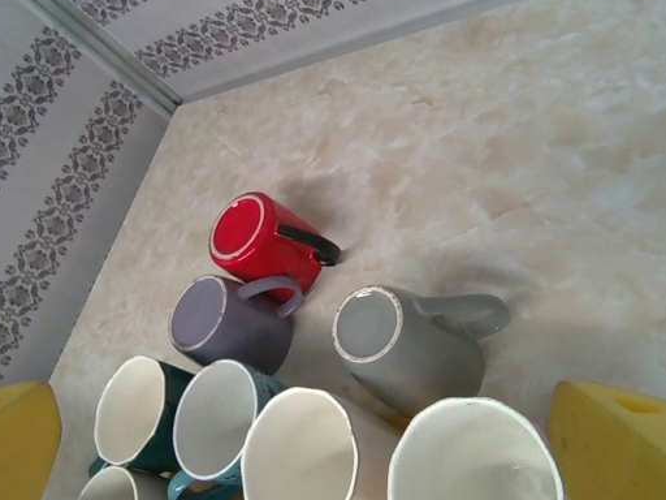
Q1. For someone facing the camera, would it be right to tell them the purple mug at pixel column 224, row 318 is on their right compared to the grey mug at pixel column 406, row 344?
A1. Yes

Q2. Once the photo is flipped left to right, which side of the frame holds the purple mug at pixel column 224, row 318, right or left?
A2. Right

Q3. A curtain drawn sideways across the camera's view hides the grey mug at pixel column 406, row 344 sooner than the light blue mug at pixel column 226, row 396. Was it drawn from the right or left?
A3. Right

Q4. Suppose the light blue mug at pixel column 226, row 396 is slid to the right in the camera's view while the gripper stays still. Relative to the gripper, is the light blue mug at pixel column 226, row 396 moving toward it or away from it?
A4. Toward it

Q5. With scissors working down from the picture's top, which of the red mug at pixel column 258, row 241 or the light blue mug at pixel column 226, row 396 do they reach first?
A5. The red mug

